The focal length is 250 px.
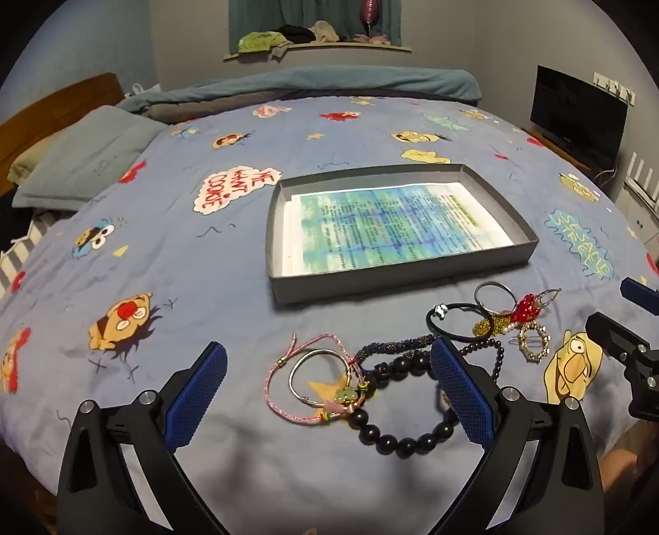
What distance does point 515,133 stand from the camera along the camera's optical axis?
63.1 centimetres

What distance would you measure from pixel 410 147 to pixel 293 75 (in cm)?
80.0

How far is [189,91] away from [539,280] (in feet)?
4.565

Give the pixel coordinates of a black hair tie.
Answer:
[453, 336]

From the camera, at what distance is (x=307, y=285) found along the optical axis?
0.216 meters

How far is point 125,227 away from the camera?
13.42 inches

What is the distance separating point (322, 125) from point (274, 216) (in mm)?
465

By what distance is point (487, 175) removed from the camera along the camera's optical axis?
38.6 cm

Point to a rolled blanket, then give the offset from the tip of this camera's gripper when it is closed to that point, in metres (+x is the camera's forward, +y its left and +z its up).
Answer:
(329, 84), offset (0.779, -0.001, 0.874)

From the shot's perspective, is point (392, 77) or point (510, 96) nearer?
point (392, 77)

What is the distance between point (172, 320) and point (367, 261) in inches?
8.40

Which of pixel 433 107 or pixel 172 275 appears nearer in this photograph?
pixel 172 275

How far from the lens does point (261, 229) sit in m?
0.312

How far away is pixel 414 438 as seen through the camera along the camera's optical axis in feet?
0.479

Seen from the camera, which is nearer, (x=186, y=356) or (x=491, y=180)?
(x=186, y=356)

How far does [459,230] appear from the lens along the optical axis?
285 mm

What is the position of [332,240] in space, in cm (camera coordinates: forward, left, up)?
(28.7, -0.3, 3.5)

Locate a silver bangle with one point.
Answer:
(319, 377)

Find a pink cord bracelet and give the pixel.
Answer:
(280, 390)

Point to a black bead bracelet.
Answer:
(406, 443)

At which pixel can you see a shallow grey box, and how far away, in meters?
(397,280), 0.224 meters

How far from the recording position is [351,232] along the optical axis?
29.5cm

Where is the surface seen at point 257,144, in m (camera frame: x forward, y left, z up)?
(0.541, 0.174, 0.308)
